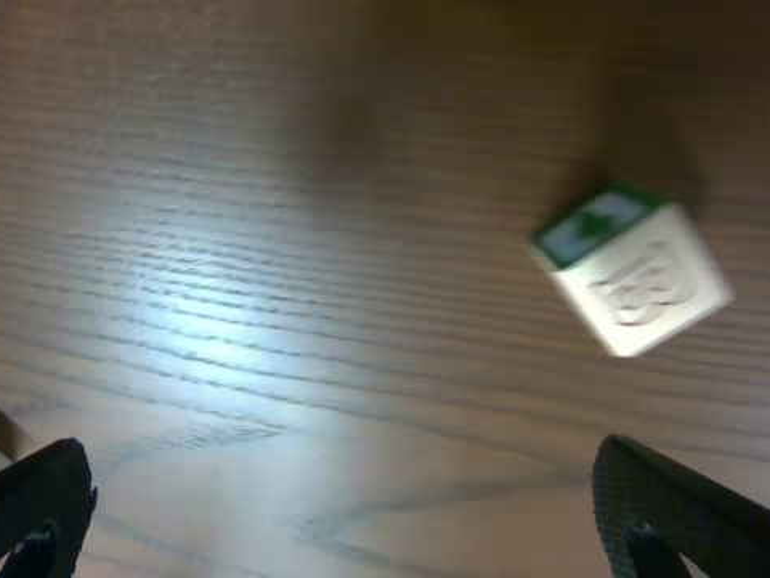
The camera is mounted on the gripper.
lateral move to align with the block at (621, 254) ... right: 6.8 cm
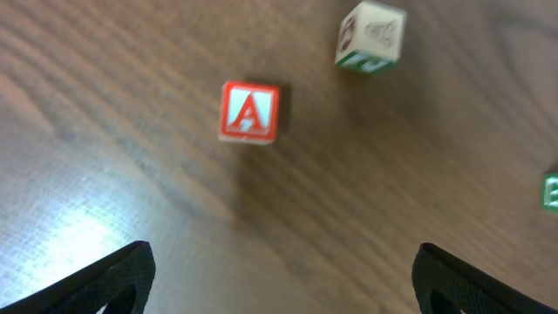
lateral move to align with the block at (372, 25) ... right: 5.5 cm
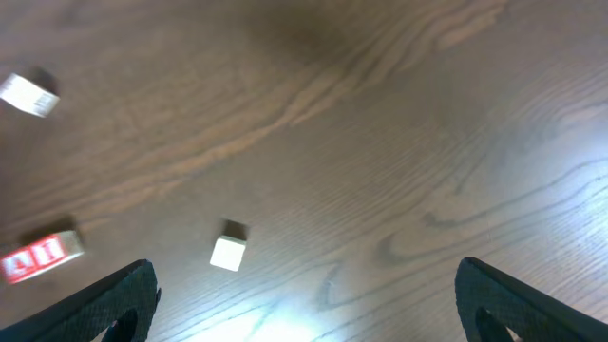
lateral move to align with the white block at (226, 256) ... left: 8.4 cm
